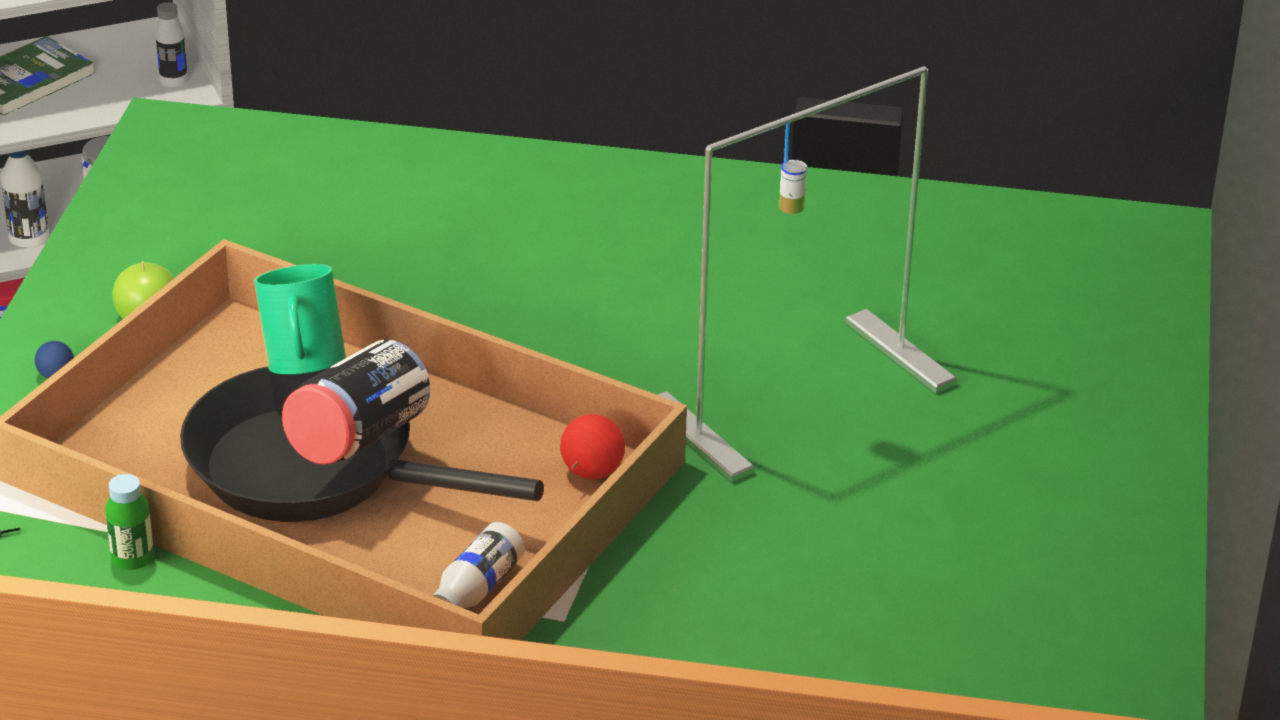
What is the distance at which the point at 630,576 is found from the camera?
292.0 centimetres

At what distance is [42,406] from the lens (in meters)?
3.037

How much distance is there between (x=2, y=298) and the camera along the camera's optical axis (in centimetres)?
448.1

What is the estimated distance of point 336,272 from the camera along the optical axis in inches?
131.74

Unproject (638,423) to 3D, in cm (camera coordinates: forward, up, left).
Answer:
(306.4, -6.7, 0.2)

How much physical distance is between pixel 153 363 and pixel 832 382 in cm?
75.1

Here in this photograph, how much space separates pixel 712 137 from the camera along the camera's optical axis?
16.835 feet

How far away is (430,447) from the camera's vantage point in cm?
307.9

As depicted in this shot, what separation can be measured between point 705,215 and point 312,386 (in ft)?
1.420

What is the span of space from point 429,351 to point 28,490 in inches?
18.15

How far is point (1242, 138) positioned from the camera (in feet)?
10.211

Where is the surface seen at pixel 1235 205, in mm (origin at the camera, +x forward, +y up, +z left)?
(3104, 166, -640)

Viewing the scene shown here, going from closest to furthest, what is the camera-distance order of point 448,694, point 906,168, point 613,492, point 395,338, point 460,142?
1. point 448,694
2. point 613,492
3. point 395,338
4. point 460,142
5. point 906,168

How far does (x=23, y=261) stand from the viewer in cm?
436.6

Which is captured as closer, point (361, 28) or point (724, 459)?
point (724, 459)

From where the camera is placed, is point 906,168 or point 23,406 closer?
point 23,406

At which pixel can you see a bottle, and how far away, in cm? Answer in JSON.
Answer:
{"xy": [128, 524], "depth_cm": 288.1}

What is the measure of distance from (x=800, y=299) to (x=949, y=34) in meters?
2.227

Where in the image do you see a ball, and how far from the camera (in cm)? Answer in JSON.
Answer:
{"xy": [52, 357], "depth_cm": 314.3}
